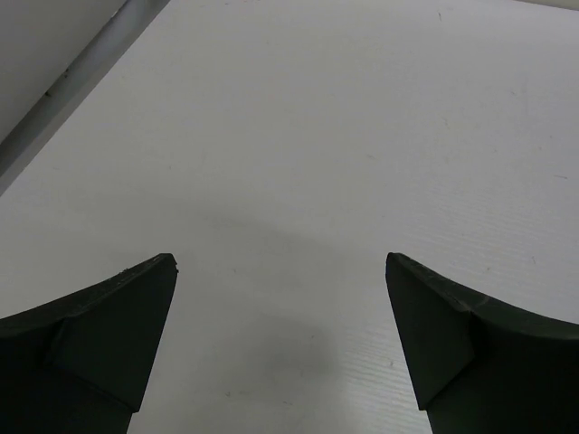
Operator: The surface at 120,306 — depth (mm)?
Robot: 105 mm
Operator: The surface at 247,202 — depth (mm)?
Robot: 248 mm
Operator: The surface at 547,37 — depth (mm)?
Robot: 364 mm
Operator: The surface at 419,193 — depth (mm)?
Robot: 256 mm
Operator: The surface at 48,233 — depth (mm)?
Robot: 231 mm
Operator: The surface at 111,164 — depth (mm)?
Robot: 262 mm
